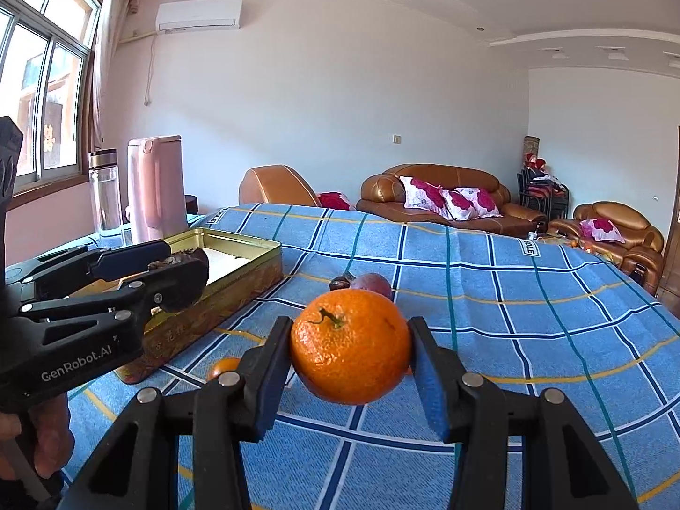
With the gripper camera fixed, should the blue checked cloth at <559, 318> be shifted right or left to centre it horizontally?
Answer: Left
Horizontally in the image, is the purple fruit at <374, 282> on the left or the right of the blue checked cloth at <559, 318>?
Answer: Left
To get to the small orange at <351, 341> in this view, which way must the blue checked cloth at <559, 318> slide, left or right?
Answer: Left
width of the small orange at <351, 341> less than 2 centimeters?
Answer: No
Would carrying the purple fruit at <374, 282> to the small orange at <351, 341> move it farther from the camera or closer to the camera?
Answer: Closer
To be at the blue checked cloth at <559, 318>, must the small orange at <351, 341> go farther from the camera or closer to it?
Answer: Farther
